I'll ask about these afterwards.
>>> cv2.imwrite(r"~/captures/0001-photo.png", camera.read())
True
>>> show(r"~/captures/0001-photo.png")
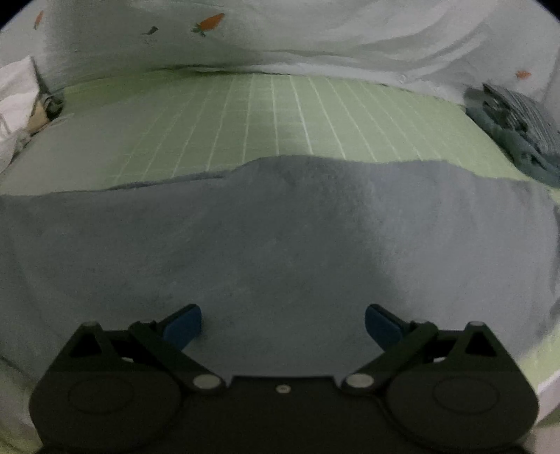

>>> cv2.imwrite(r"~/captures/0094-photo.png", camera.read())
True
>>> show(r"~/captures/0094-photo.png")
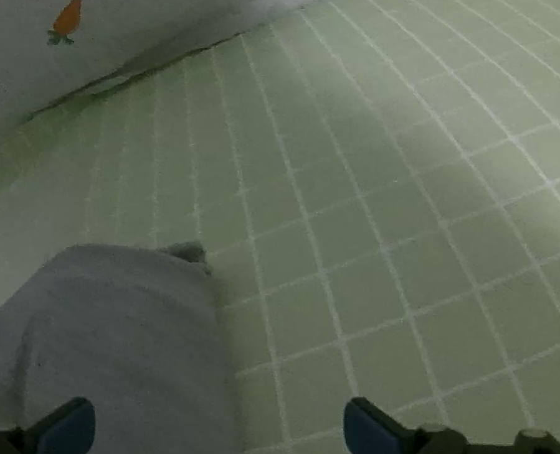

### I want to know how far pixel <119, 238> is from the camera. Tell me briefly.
28.2 cm from the camera.

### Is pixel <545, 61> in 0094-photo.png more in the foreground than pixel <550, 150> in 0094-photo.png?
no

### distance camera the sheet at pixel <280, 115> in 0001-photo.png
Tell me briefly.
34.5 cm.

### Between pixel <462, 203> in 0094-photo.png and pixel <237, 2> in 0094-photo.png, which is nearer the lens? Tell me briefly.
Pixel <462, 203> in 0094-photo.png, by the look of it.

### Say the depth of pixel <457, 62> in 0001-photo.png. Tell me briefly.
It's roughly 40.7 cm from the lens.

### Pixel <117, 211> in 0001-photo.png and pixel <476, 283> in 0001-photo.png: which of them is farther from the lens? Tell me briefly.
The farther one is pixel <117, 211> in 0001-photo.png.

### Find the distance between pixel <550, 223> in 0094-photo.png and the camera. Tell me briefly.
Roughly 16.1 cm from the viewpoint.

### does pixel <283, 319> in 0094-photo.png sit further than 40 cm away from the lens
no

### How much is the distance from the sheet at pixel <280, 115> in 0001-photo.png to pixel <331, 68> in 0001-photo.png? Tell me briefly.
Straight line: 23.2 cm.

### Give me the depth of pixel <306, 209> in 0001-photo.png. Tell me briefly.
It's about 20.6 cm away.

